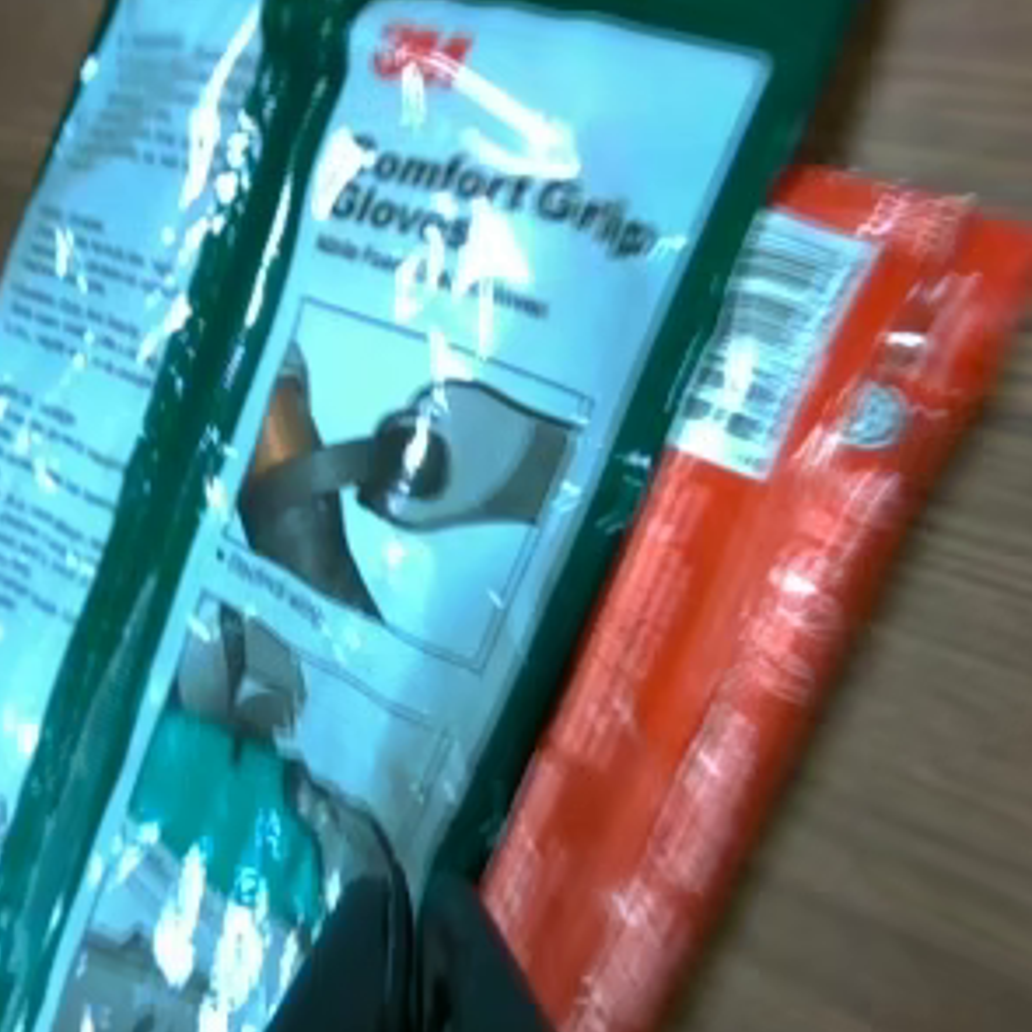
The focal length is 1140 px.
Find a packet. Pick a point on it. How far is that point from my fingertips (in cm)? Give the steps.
Where the fingertips would meet: pixel (409, 928), depth ≈ 9.5 cm
Packet: pixel (886, 281), depth ≈ 13.8 cm
Forward = object depth - fingertip depth = 13.8 - 9.5 = 4.3 cm
Right of the fingertips ≈ 5.8 cm
Down from the fingertips ≈ -6.3 cm
Total distance = √(forward² + right² + down²) = √(4.3² + 5.8² + (-6.3)²) = 9.6 cm
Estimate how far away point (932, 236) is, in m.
0.138
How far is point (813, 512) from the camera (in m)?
0.138
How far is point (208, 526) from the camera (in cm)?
17.7
